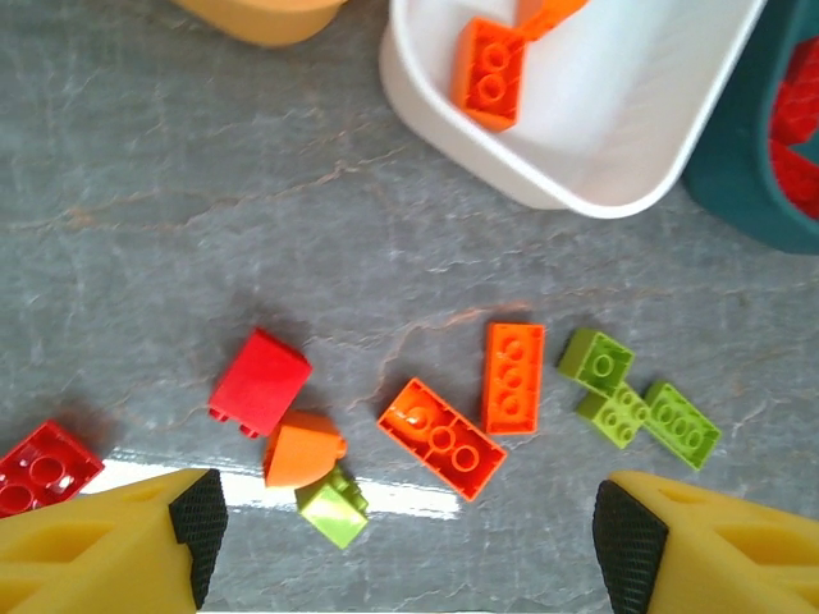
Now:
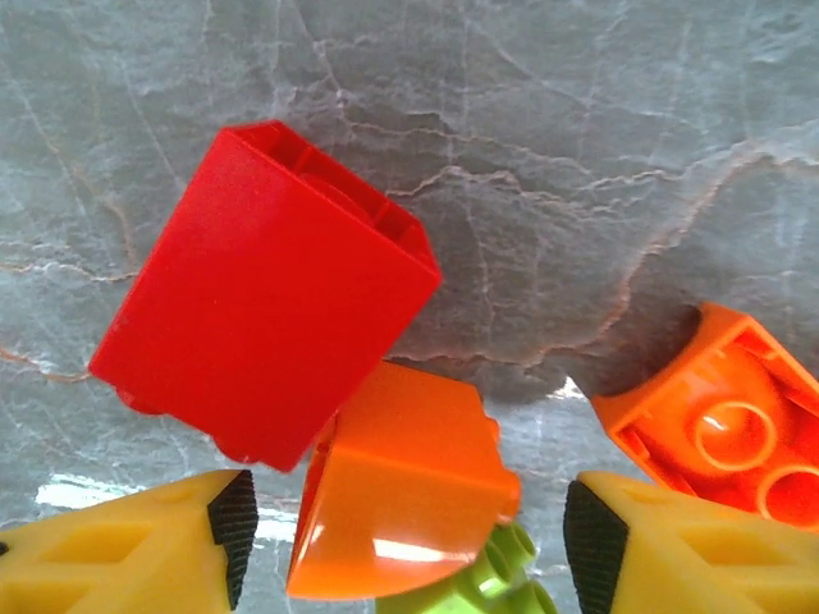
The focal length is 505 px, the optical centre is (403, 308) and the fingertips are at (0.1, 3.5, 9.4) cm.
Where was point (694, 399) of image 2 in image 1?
[404, 408]
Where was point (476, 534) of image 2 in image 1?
[330, 459]
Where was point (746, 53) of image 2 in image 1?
[403, 296]
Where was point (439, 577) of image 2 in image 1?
[319, 477]
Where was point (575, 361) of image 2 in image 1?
[368, 404]
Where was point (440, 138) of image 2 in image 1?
[309, 327]
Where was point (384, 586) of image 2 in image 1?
[300, 482]
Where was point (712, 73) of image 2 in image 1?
[394, 303]
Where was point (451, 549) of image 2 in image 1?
[322, 465]
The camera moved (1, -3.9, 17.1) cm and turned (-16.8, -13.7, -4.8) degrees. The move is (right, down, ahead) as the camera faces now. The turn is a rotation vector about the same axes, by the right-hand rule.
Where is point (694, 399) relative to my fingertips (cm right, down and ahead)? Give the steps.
In image 1: (404, 408)
Lens distortion: small
With the camera's turn undone = (404, 408) rotated by (16.8, 13.7, 4.8) degrees = (525, 264)
Parallax in x = 525 - 694 = -169 px
Pixels from centre = 525 - 403 = 122 px
Depth = (focal length · move right - pixels from centre · move ahead) / parallax = (505 · 1 - 122 · 17.1) / (-169) = (505 - 2086.2) / (-169) = -1581.2 / (-169) = 9.4 cm
Right of the camera = (x - centre x) · depth / focal length = (694 - 403) · 9.4 / 505 = 5.4 cm
Down from the camera = (y - centre y) · depth / focal length = (399 - 308) · 9.4 / 505 = 1.7 cm
Offset = (right, down, depth) - fingertips = (5.4, 1.7, 9.4) - (0.1, 3.5, 9.4) = (5.3, -1.8, 0.0) cm
Between the fingers? no
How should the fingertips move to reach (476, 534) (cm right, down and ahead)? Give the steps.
In image 1: (330, 459)
Lens distortion: small
With the camera's turn undone = (330, 459) rotated by (16.8, 13.7, 4.8) degrees = (447, 304)
Parallax in y = 304 - 534 = -230 px
Pixels from centre = 304 - 308 = -4 px
Depth = (focal length · move down - pixels from centre · move ahead) / parallax = (505 · (-3.9) - (-4) · 17.1) / (-230) = (-1969.5 - (-68.4)) / (-230) = -1901.1 / (-230) = 8.3 cm
Right of the camera = (x - centre x) · depth / focal length = (476 - 403) · 8.3 / 505 = 1.2 cm
Down from the camera = (y - centre y) · depth / focal length = (534 - 308) · 8.3 / 505 = 3.7 cm
Offset = (right, down, depth) - fingertips = (1.2, 3.7, 8.3) - (0.1, 3.5, 9.4) = (1.1, 0.2, -1.1) cm
Between the fingers? yes
